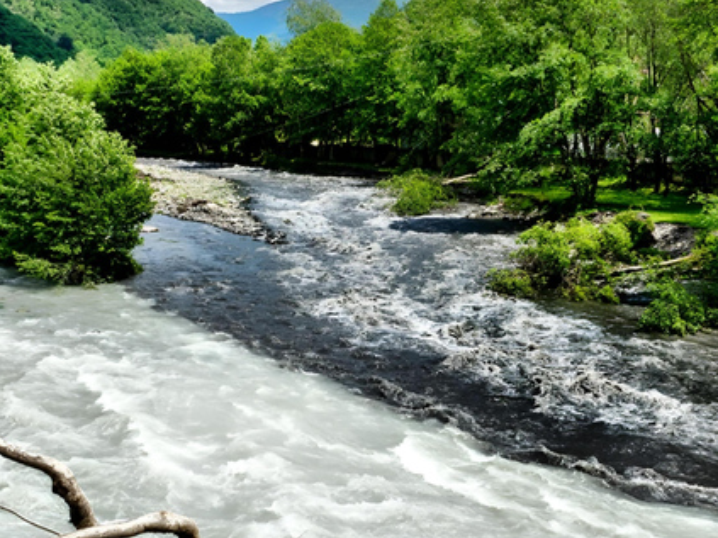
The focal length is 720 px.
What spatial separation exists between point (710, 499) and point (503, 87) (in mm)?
30080

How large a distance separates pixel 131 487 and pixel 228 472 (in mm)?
1864

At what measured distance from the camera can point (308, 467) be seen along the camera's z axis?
1396 centimetres

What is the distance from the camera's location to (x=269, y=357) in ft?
65.9

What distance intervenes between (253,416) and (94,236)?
14.6 m

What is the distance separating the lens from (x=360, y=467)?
14206mm

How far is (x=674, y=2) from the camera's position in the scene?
38.5 m

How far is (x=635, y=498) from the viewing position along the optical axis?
13701mm

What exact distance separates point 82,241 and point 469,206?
86.2 feet

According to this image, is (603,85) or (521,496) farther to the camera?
(603,85)

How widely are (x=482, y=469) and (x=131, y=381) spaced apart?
8.85m

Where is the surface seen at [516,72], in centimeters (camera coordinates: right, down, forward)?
(765, -976, 3775)

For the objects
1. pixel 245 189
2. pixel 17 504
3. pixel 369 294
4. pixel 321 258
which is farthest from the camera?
pixel 245 189

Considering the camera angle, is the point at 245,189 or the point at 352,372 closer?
the point at 352,372

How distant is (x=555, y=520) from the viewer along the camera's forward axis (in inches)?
500

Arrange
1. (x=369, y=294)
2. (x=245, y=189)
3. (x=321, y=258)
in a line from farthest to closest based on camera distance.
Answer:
(x=245, y=189) > (x=321, y=258) > (x=369, y=294)

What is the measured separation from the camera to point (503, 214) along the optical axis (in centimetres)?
4319

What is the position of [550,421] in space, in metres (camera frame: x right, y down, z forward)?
(4.24, 3.46, 16.85)

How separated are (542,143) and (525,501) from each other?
28053mm

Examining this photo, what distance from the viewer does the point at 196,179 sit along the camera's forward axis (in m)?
60.4

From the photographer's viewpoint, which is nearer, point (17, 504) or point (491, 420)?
point (17, 504)

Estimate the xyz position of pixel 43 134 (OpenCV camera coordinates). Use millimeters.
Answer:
(-13233, -5653, 28819)

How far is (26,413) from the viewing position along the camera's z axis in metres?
15.2
